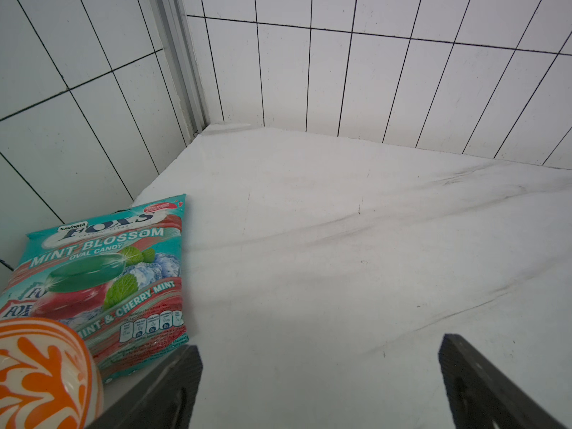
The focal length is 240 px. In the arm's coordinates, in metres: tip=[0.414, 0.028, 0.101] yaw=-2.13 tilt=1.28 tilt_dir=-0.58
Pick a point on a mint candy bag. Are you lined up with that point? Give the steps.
Mint candy bag: at (107, 267)
Where the gripper would land, going straight down: (297, 402)
Gap right in the image ~ -0.160 m
Gap up in the image ~ 0.082 m
Image right, in the arm's axes = (cos(yaw), sin(yaw)) = (cos(-2.13), sin(-2.13)) = (-0.531, -0.848)
Image up, in the arm's axes = (-sin(yaw), cos(yaw)) = (0.848, -0.531)
Move = gap right * image right + gap up * image up = -0.160 * (-0.531, -0.848) + 0.082 * (0.848, -0.531) = (0.154, 0.092) m
Goal = tip + move = (0.414, 0.028) + (0.154, 0.092) = (0.568, 0.120) m
Length of the move = sqrt(0.154**2 + 0.092**2) = 0.179 m
Lined up (within 0.02 m)? 0.179 >= 0.02, so no
